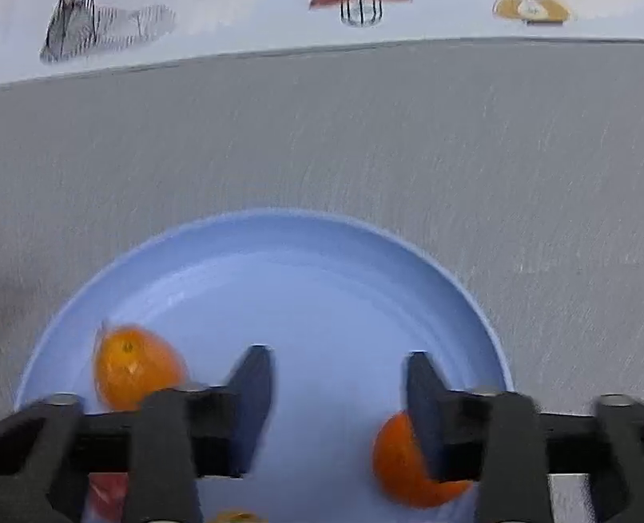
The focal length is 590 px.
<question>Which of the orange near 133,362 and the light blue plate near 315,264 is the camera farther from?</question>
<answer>the light blue plate</answer>
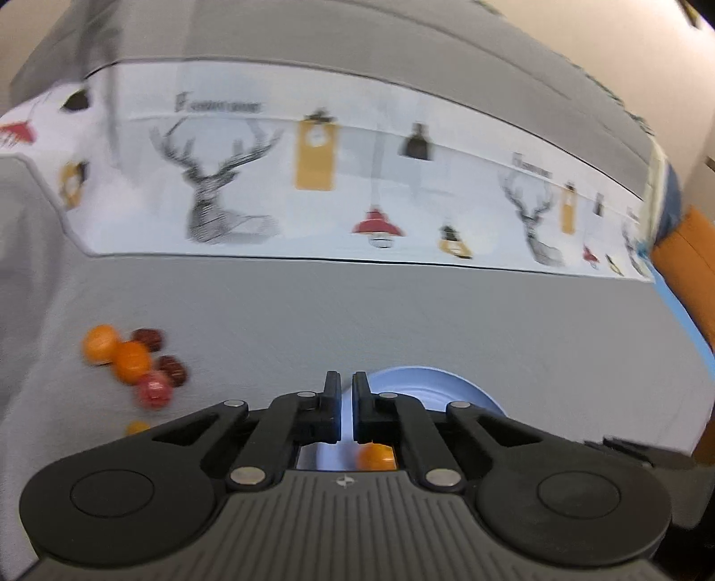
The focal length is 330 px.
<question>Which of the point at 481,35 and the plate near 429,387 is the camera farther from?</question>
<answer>the point at 481,35</answer>
